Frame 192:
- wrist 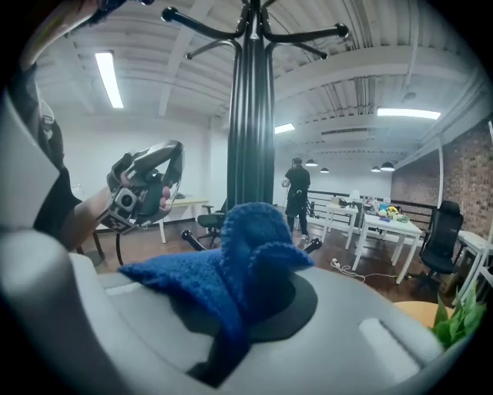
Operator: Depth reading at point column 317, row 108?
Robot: about 2.2 m
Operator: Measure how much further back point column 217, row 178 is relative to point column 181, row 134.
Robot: about 0.9 m
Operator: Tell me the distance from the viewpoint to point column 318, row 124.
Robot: about 2.8 m
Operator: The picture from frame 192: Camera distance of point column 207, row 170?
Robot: about 3.2 m
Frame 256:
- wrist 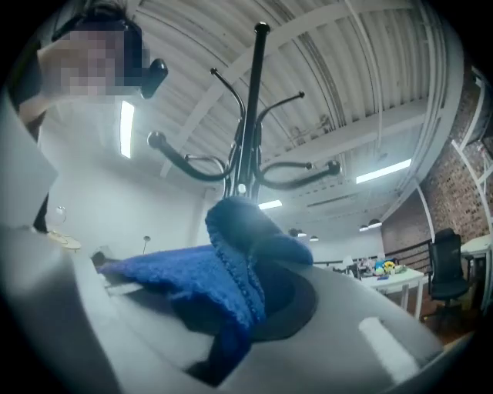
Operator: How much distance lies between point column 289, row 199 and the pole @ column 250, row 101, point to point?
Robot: about 4.1 m
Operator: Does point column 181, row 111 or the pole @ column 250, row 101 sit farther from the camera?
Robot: point column 181, row 111
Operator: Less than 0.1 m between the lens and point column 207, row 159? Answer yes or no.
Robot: no
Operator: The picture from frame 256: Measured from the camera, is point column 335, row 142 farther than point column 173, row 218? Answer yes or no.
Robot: no
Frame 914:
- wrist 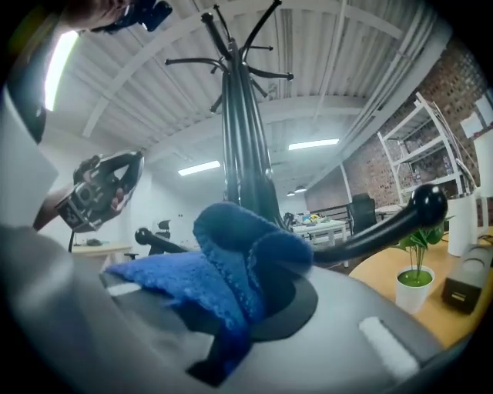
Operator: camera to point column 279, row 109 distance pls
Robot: about 1.7 m
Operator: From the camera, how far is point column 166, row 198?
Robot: about 3.4 m
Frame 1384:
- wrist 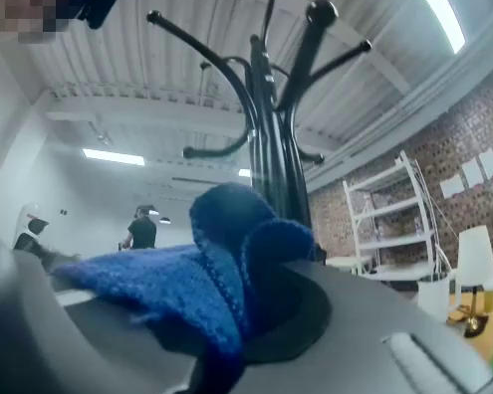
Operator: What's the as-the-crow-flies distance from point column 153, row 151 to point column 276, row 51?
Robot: about 3.0 m
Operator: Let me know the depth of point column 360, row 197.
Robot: about 2.4 m
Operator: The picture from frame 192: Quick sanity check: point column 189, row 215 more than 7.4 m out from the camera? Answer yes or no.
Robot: no
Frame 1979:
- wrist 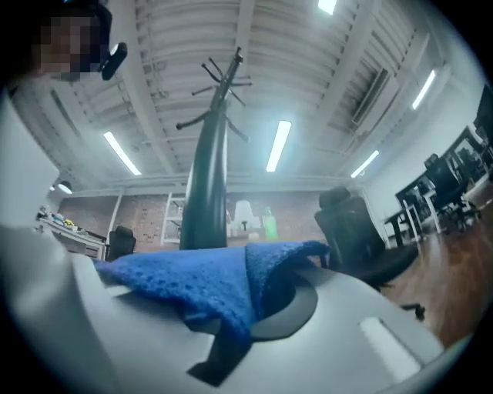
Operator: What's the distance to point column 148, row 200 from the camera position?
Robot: about 2.7 m
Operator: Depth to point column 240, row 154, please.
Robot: about 2.9 m
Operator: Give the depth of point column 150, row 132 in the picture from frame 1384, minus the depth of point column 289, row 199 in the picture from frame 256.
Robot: -1.7 m
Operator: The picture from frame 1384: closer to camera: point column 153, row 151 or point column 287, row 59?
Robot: point column 287, row 59
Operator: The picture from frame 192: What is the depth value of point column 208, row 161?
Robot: about 3.2 m
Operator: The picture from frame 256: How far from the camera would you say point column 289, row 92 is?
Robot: about 1.2 m
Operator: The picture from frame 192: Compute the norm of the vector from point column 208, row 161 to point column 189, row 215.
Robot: about 1.6 m
